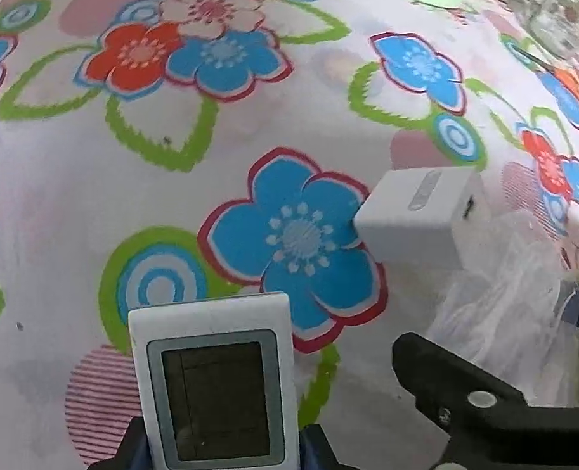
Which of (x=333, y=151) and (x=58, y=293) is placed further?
(x=333, y=151)

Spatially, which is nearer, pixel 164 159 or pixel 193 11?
pixel 164 159

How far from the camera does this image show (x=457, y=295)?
0.139 metres

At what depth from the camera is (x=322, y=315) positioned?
0.163 m

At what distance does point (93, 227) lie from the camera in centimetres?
15.5

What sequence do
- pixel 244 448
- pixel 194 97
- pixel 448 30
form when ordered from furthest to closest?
pixel 448 30, pixel 194 97, pixel 244 448

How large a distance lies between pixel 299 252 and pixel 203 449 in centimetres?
9.8

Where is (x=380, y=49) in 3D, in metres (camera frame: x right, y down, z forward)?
(0.069, -0.137, 0.256)

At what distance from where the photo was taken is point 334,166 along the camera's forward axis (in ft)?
0.648

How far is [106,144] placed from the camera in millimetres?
174

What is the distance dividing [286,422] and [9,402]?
11.5cm

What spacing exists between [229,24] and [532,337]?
24.1 cm

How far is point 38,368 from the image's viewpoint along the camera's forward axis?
12.5cm

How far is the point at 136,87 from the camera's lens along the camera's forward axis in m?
0.194

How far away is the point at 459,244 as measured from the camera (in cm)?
13.9

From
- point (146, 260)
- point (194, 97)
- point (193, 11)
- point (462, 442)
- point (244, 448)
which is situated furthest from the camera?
point (193, 11)

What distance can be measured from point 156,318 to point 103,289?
0.203 ft

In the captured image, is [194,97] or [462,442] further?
[194,97]

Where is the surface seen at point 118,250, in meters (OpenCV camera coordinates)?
(-0.071, 0.005, 0.154)

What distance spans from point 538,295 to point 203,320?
0.129 meters

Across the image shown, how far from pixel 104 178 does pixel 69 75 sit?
84 millimetres

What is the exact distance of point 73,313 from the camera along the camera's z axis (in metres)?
0.139

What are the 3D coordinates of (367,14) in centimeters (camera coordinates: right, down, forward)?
(6.8, -18.1, 27.5)
